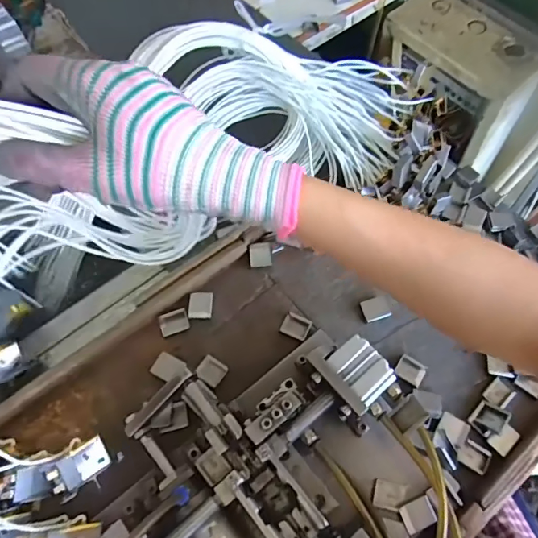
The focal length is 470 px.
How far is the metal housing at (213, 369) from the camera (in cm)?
51.9
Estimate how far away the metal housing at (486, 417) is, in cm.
50.9
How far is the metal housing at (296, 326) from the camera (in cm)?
54.7
